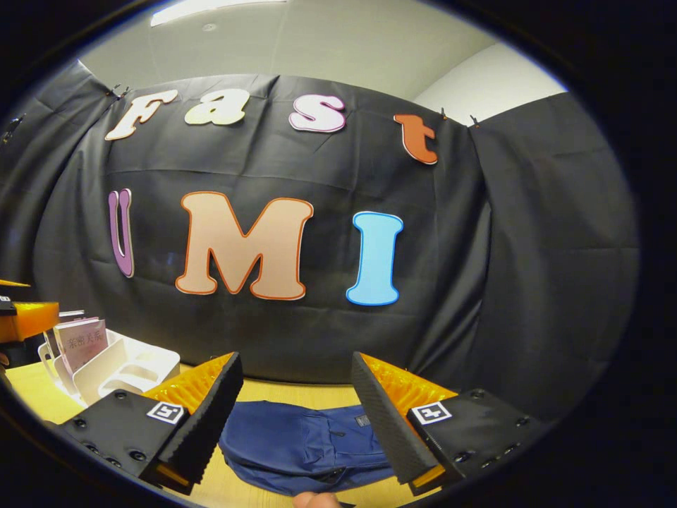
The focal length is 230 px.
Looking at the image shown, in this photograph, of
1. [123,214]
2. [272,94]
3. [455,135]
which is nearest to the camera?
[123,214]

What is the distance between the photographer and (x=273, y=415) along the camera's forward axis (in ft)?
1.23

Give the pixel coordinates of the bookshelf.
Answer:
(116, 367)

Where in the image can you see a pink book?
[81,342]

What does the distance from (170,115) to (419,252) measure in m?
1.02

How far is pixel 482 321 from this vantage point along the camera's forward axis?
26.84 inches

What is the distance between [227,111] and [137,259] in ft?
2.05

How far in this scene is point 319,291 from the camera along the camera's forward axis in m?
0.60

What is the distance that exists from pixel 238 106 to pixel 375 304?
86.6 cm

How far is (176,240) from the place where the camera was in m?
0.51

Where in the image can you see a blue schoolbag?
[303, 441]

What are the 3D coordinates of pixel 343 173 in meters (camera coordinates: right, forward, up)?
(0.023, 0.656, 0.279)

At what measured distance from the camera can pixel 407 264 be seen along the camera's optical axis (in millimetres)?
693

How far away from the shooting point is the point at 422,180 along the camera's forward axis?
75.7 cm

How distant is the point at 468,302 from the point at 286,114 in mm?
969

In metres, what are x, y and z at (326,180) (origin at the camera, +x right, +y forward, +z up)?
(-0.029, 0.638, 0.249)

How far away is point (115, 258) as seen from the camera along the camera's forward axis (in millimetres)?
428

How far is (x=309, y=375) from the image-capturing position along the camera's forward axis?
0.60 metres

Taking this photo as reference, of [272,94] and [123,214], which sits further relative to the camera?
[272,94]

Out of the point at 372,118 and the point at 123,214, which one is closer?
the point at 123,214
